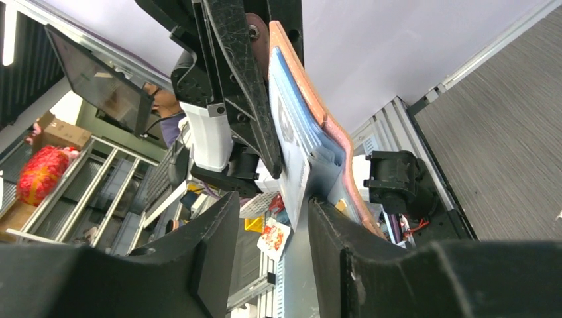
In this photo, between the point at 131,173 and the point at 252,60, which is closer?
the point at 252,60

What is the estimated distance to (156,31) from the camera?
58.1cm

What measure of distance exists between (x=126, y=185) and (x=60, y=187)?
72.9 cm

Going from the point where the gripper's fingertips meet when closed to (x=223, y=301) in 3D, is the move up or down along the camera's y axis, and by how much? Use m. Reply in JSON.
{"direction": "down", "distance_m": 0.031}

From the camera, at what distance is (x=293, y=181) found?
0.15 m

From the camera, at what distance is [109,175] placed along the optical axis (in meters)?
3.87

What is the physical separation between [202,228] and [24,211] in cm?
408.0

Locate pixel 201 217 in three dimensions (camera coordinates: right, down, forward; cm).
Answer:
(-2.8, 2.0, 10.4)

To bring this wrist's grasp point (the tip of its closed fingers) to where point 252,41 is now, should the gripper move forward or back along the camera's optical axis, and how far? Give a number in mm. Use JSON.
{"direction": "forward", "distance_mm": 19}

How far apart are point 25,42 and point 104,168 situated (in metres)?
1.64

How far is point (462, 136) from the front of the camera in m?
0.51

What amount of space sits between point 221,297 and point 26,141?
15.106 ft

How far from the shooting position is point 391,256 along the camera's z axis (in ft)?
0.22

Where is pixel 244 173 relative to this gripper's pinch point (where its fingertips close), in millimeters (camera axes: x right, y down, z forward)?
(-55, 1, 360)

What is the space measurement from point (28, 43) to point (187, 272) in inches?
176.12

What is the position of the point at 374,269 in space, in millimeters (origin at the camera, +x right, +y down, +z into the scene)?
(15, 17, 44)

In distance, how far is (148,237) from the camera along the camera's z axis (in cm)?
370.7

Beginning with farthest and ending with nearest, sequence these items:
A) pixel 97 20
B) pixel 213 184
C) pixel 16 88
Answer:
pixel 16 88 > pixel 97 20 > pixel 213 184

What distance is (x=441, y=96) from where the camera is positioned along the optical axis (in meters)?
0.60

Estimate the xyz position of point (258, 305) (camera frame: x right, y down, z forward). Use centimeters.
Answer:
(-5.3, 40.2, 80.5)

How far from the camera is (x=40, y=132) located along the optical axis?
3467mm

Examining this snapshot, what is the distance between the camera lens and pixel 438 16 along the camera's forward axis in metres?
0.57

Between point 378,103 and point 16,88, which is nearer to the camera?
point 378,103

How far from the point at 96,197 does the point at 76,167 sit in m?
0.45

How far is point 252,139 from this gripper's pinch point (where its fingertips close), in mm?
69

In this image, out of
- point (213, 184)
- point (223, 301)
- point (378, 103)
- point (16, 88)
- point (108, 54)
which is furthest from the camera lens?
point (16, 88)

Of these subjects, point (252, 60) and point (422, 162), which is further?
point (422, 162)
